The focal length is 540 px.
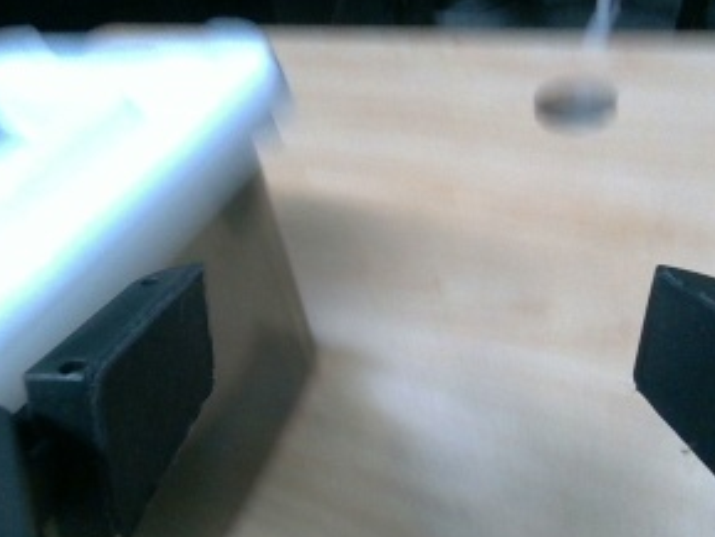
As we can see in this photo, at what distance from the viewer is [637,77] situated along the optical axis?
338 millimetres

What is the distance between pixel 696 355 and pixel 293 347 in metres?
0.177

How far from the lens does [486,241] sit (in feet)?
0.883

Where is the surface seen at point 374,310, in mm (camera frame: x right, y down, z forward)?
(8, 20, 255)

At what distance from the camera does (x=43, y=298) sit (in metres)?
0.111

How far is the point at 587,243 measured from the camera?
0.832ft

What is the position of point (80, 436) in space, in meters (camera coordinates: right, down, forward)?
(-0.033, 0.020, 0.064)

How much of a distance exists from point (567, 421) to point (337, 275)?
130mm

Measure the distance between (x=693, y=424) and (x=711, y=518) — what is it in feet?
0.384

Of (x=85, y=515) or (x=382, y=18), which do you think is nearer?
(x=85, y=515)

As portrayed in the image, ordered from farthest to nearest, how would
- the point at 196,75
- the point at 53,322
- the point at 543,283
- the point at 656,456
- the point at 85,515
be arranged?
the point at 543,283, the point at 656,456, the point at 196,75, the point at 53,322, the point at 85,515

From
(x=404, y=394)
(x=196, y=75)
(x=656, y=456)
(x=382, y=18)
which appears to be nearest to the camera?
(x=196, y=75)

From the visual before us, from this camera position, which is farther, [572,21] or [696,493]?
[572,21]

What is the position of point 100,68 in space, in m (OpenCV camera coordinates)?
(-0.087, -0.068, 0.183)

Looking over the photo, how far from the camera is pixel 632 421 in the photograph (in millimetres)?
192

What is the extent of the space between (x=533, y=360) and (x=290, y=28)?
145.9 cm

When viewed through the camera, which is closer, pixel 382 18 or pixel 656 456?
pixel 656 456

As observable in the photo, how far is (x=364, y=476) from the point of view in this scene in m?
0.201

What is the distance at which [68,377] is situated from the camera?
62 millimetres

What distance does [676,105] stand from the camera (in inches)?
12.21

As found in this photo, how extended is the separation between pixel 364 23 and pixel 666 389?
1684mm

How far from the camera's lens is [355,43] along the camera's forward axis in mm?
466

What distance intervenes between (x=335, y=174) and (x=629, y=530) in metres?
0.243
